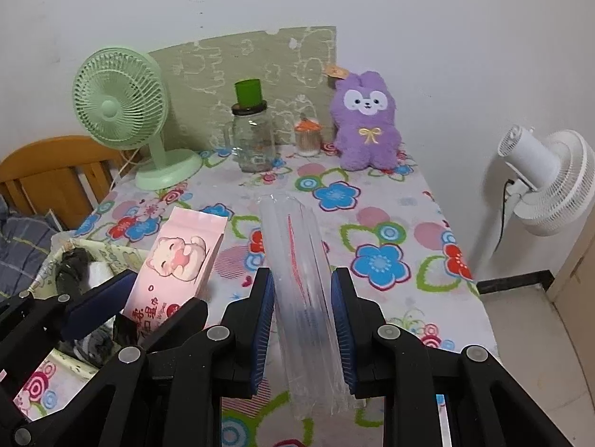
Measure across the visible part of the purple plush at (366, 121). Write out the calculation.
Physical size ~ 12.2 cm
Endpoints: (336, 125), (394, 118)
Size in pixels = sqrt((394 - 336)**2 + (125 - 118)**2) = 58 px
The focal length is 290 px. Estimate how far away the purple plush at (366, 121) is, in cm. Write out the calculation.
Depth = focal length * physical size / size in pixels = 290 * 12.2 / 58 = 61.0 cm
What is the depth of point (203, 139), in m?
0.729
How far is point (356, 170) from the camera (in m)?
0.587
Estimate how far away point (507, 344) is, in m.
0.864
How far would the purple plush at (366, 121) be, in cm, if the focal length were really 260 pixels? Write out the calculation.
Depth = focal length * physical size / size in pixels = 260 * 12.2 / 58 = 54.7 cm
